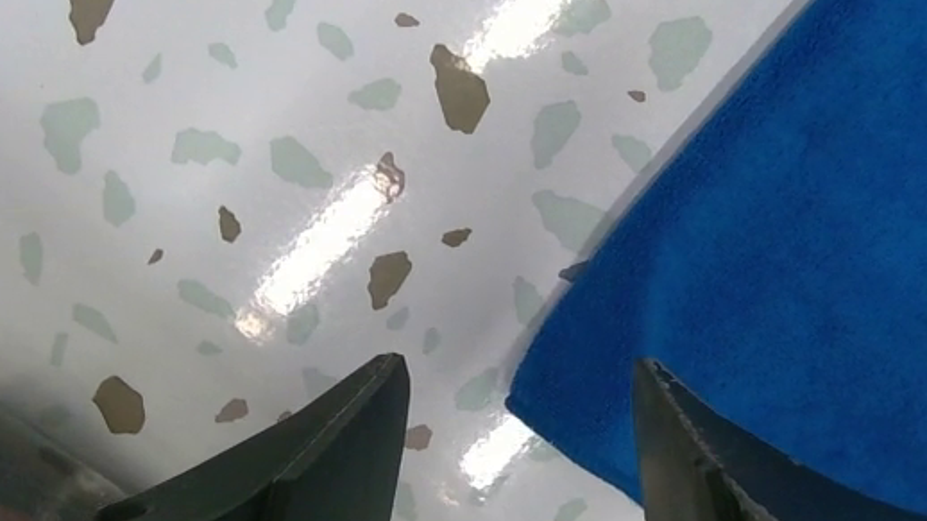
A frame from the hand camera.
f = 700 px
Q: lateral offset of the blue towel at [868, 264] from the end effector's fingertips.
4.1 inches to the right, approximately.
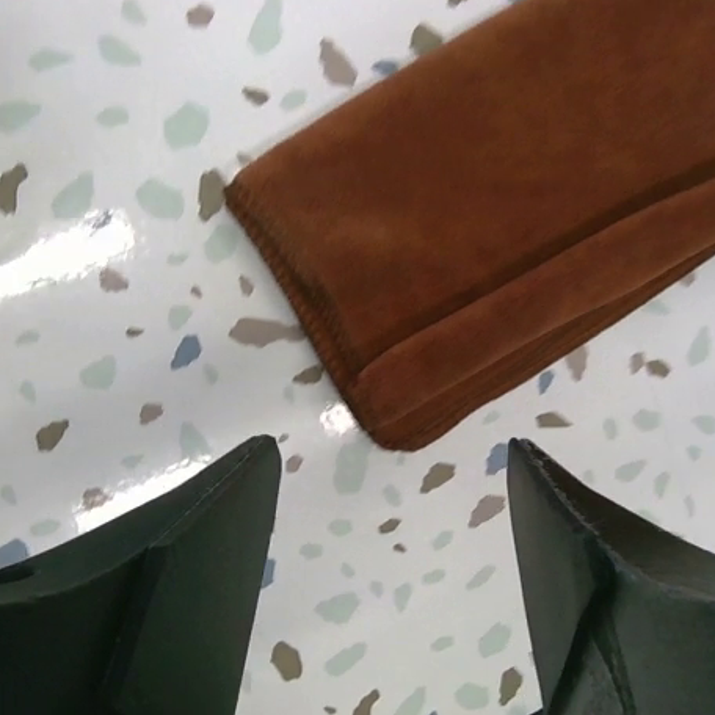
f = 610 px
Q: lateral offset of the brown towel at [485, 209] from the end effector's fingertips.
1.4 inches to the right, approximately.
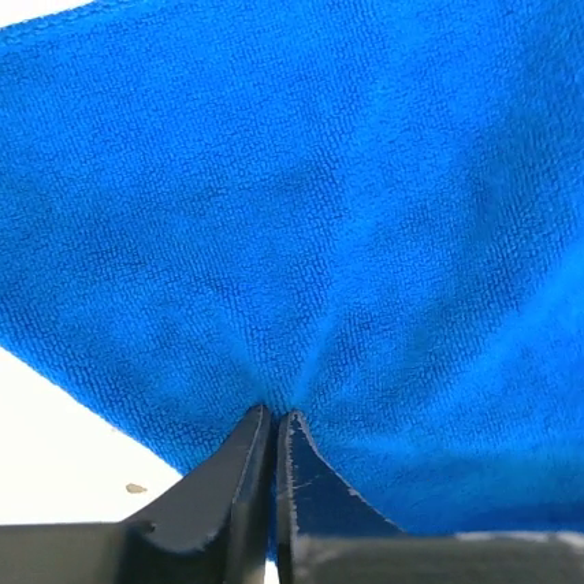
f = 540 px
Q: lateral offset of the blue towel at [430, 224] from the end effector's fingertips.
1.6 inches to the right, approximately.
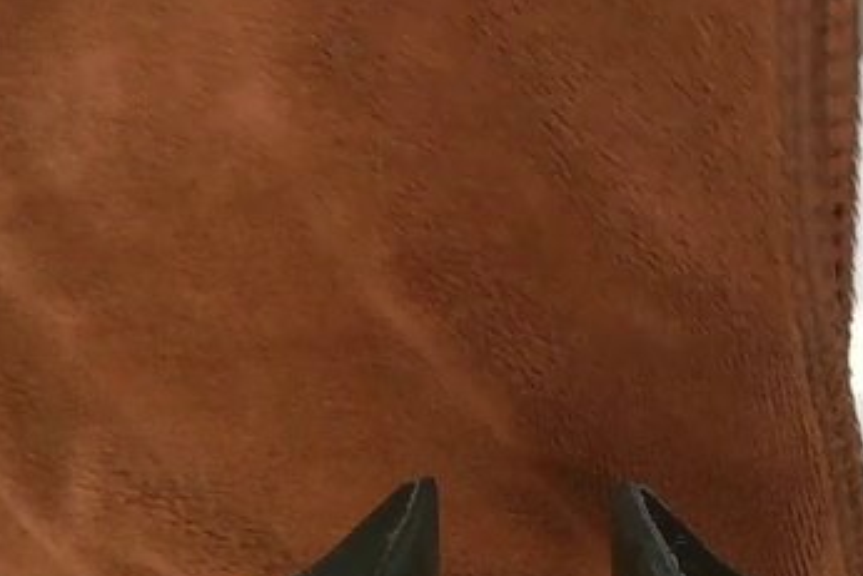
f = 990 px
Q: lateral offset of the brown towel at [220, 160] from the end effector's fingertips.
2.0 inches to the left, approximately.
